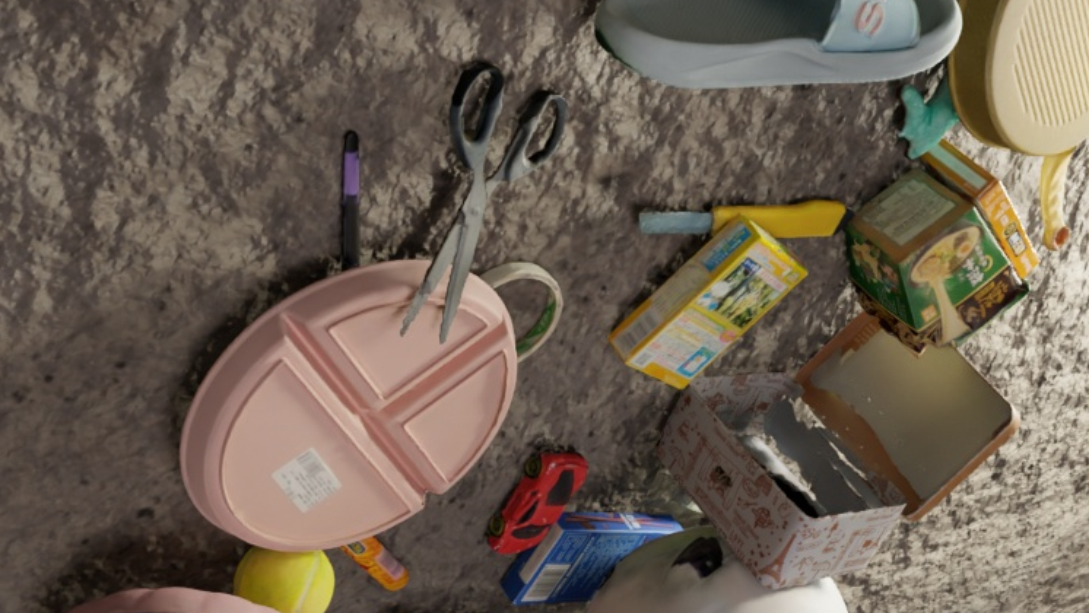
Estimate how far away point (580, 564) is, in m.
1.150
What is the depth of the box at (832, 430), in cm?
112.0
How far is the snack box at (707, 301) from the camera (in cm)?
101.1
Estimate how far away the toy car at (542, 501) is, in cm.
106.2
